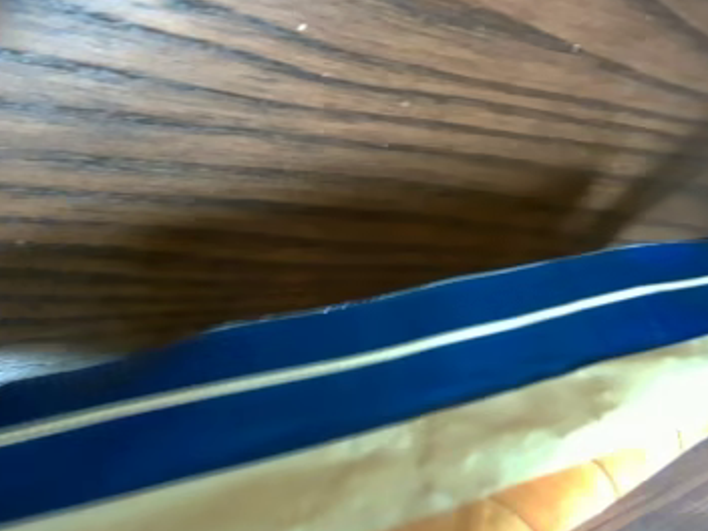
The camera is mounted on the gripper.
I want to know how far the spot at pixel (704, 17) is from the camera. Report lengths in cm. Answer in JSON.
=> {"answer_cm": 14}
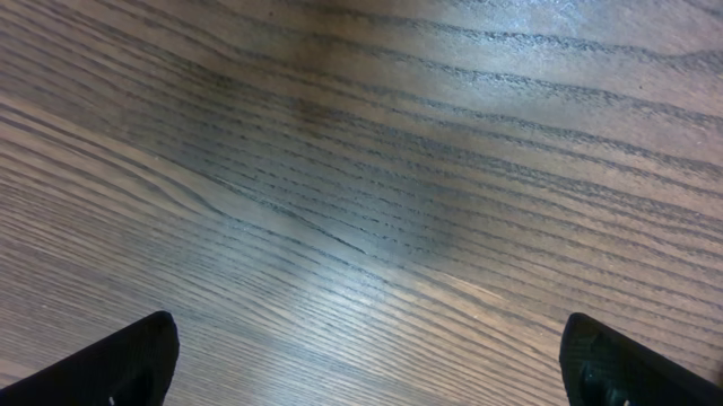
I want to know how far the spot at pixel (64, 45) is from the camera. Report lengths in cm. Answer in JSON.
=> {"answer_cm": 13}
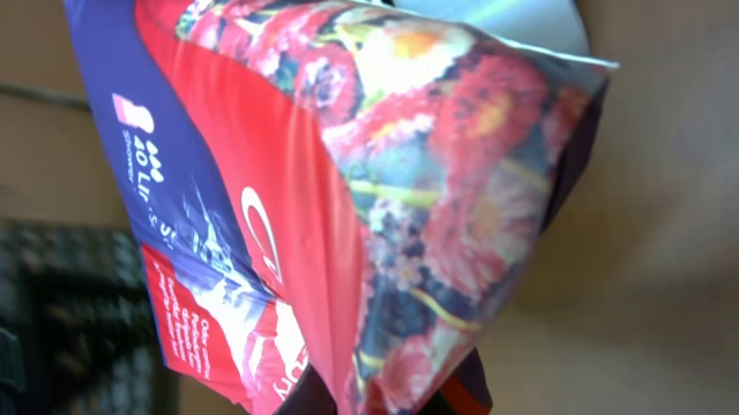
I want to know how far the spot at pixel (120, 370) is from the camera. Report lengths in cm. Answer in JSON.
=> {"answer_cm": 46}
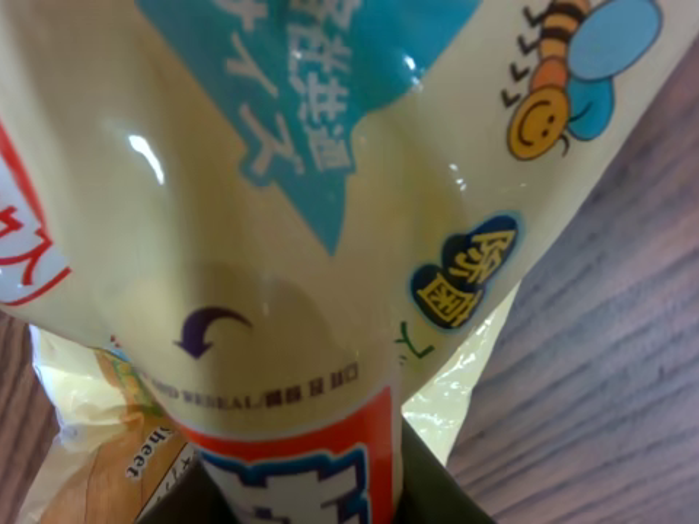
I want to know how far the spot at pixel (606, 173) is from the camera. Report lengths in cm. Answer in JSON.
=> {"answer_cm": 9}
